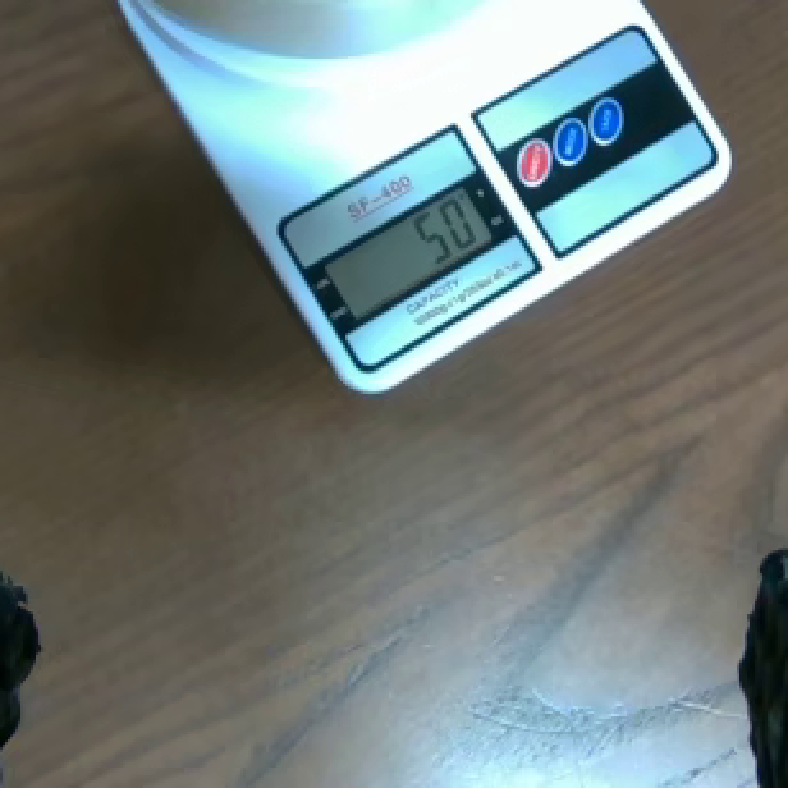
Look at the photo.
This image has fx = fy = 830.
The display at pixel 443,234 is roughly 2 centimeters across.
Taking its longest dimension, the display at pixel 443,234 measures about 5 centimeters.
